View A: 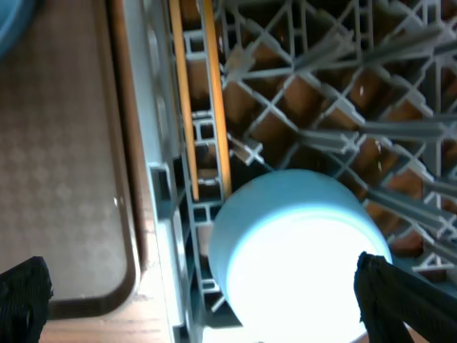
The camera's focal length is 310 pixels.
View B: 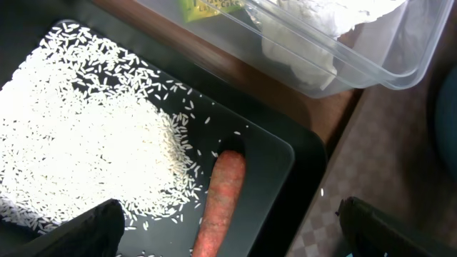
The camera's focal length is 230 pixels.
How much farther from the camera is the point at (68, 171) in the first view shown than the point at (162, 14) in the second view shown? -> 0.039 meters.
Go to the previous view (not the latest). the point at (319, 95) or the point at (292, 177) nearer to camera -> The point at (292, 177).
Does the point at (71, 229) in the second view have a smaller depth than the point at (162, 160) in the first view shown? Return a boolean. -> True
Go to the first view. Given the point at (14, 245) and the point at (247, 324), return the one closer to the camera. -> The point at (247, 324).
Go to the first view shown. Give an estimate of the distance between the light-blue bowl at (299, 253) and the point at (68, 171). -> 0.197 meters.
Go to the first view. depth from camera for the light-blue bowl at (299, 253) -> 0.178 meters.
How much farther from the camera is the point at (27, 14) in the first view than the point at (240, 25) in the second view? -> 0.034 meters.
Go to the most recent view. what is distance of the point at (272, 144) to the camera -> 0.223 meters.
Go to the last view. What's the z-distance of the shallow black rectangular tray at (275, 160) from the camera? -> 0.222 meters.
